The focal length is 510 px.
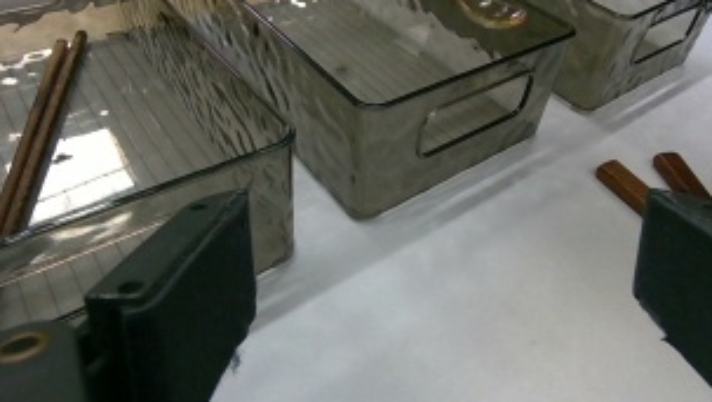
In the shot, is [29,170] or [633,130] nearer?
[29,170]

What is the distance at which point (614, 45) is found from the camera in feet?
1.028

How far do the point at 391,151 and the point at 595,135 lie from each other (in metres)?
0.175

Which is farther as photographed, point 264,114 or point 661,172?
point 661,172

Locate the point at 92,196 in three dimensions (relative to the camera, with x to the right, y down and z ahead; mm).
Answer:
(-136, -3, 280)

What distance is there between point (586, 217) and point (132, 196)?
23.2cm

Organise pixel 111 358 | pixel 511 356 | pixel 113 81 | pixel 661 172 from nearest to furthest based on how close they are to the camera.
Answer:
1. pixel 111 358
2. pixel 511 356
3. pixel 661 172
4. pixel 113 81

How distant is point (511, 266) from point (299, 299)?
107mm

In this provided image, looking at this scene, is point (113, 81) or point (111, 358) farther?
point (113, 81)

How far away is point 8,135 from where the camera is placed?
0.312m

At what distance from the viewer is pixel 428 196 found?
0.290m

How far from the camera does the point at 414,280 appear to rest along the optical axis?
0.250 metres

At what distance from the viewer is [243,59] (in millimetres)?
318

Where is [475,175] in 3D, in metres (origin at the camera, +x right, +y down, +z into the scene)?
(0.073, -0.016, 0.304)

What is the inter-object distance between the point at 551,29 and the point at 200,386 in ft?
0.934

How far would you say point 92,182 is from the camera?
0.287m

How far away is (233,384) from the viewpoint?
214mm

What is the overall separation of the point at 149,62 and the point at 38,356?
1.129 feet

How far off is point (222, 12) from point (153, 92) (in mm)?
72

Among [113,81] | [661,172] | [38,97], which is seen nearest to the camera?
[661,172]

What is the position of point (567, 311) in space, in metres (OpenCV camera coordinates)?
(0.102, 0.053, 0.239)

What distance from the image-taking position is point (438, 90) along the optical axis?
9.24 inches

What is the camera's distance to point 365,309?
0.239 metres
